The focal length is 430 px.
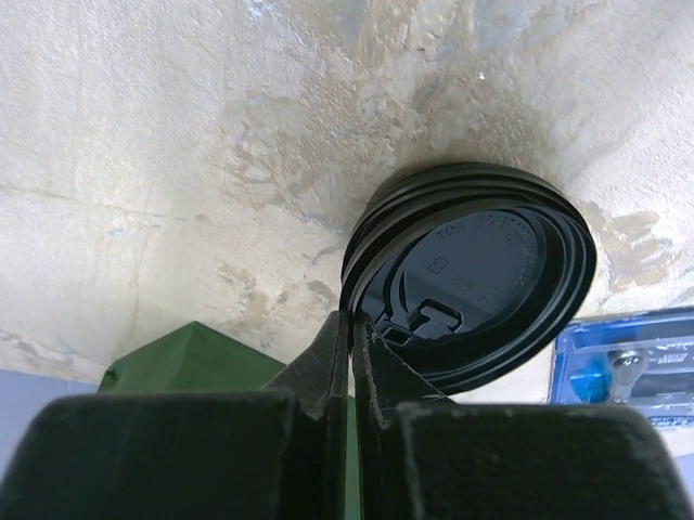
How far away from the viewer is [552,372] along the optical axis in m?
0.28

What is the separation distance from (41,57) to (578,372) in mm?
306

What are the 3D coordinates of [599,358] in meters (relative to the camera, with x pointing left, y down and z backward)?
(-0.146, 0.055, -0.253)

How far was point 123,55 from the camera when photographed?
122 mm

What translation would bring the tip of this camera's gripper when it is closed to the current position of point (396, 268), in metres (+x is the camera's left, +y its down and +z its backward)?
(-0.016, -0.017, -0.002)

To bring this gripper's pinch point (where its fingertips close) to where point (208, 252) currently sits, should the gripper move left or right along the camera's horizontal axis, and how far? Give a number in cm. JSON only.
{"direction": "left", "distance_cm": 6.6}

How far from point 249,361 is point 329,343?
17.8 centimetres

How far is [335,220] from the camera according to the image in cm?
17.5

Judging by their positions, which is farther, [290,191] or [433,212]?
[290,191]

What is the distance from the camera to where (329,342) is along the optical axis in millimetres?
107

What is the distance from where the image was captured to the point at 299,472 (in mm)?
44

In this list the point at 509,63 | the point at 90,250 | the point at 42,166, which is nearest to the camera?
the point at 509,63

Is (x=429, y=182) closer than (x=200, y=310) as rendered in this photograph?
Yes

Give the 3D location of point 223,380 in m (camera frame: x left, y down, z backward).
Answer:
(0.077, 0.067, -0.250)

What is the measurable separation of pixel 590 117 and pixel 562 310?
0.07m

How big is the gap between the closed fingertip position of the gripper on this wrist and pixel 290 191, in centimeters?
5.4

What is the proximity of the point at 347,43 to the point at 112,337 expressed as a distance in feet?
0.79

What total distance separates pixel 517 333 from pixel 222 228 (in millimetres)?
129

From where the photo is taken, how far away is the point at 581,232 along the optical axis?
0.14 meters

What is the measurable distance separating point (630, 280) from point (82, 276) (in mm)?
269

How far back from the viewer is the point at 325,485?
0.06m

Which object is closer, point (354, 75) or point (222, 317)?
point (354, 75)

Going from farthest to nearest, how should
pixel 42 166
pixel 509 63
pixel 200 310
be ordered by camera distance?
pixel 200 310
pixel 42 166
pixel 509 63

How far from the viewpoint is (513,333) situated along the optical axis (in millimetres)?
172

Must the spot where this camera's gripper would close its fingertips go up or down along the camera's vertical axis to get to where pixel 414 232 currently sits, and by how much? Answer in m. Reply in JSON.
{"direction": "up", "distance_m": 0.029}

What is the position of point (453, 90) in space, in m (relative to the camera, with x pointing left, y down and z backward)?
(-0.029, -0.053, -0.127)

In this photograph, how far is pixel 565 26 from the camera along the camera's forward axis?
0.11m
